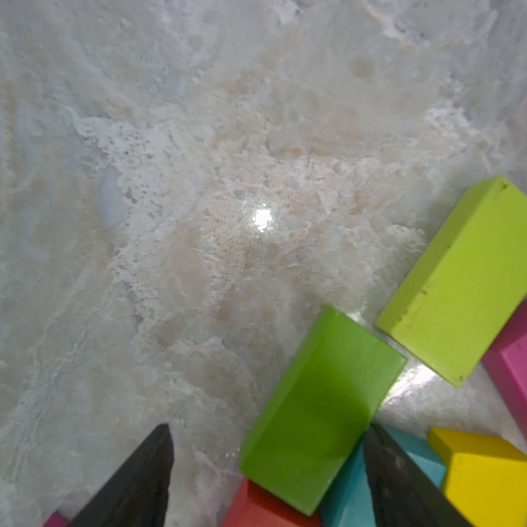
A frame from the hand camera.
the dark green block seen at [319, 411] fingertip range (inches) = 0.7
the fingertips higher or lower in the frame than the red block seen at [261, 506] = higher
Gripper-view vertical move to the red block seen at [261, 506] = down
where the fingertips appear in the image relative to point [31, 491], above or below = above
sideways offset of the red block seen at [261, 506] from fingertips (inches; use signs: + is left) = 0.1
